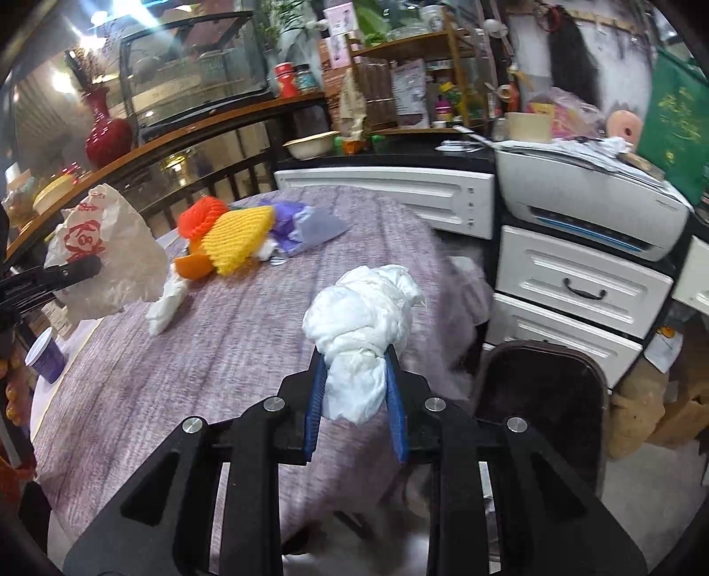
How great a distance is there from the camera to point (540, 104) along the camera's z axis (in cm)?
42.2

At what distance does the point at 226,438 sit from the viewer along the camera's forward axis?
65 millimetres

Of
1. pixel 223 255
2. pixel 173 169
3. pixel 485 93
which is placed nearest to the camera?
pixel 223 255

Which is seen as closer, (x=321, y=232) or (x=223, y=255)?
(x=223, y=255)

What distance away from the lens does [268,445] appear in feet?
0.20

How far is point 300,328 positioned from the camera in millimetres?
226

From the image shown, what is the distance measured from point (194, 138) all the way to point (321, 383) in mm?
1040

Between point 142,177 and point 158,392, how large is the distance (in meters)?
1.42

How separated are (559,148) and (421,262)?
0.37 meters

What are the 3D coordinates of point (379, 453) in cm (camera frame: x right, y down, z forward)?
(1.4, 9.9, 14.1)

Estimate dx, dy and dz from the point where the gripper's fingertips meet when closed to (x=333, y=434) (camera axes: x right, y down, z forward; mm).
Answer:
(-14, 51, 15)

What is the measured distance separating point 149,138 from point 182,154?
636mm

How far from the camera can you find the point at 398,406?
0.256 feet

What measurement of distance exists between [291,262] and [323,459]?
239 millimetres

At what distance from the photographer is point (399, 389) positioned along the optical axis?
8.6 centimetres

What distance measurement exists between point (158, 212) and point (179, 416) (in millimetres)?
1432

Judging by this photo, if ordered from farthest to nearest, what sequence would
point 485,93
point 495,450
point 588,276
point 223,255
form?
1. point 485,93
2. point 588,276
3. point 223,255
4. point 495,450

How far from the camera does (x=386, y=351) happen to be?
11.1 cm

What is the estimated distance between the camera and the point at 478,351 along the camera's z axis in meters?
0.73

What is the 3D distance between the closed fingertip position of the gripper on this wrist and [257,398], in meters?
0.09

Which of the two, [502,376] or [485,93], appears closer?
[502,376]

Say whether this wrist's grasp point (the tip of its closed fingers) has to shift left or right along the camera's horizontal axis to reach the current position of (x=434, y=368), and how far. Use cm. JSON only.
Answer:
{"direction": "right", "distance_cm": 5.7}

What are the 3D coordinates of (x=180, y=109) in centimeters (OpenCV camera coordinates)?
(-67.2, -67.8, 71.3)

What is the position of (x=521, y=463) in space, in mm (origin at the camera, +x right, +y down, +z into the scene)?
(41, 44, 48)

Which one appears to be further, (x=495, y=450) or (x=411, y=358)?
(x=411, y=358)

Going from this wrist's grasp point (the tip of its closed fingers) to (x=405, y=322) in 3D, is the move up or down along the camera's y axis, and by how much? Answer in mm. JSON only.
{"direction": "up", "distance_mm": 21}

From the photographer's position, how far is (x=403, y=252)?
29.2 centimetres
